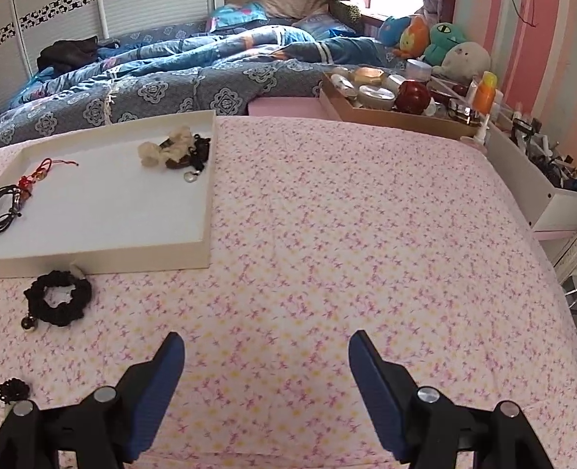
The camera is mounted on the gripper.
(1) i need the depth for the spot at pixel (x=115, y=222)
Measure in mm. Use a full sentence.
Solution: Measured from the camera, the spot at pixel (x=115, y=222) is 271 mm away.
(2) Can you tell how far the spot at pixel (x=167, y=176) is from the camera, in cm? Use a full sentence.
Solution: The range from the camera to the spot at pixel (x=167, y=176) is 32.3 cm.
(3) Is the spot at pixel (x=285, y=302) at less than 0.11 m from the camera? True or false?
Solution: False.
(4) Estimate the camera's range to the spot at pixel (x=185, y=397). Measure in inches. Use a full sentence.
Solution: Relative to the camera, the spot at pixel (x=185, y=397) sits at a depth of 6.6 in.
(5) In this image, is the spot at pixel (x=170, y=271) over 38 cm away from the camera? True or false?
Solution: False.
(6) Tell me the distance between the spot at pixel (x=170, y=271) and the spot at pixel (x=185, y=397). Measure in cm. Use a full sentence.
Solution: The Euclidean distance from the spot at pixel (x=170, y=271) to the spot at pixel (x=185, y=397) measures 10.7 cm.
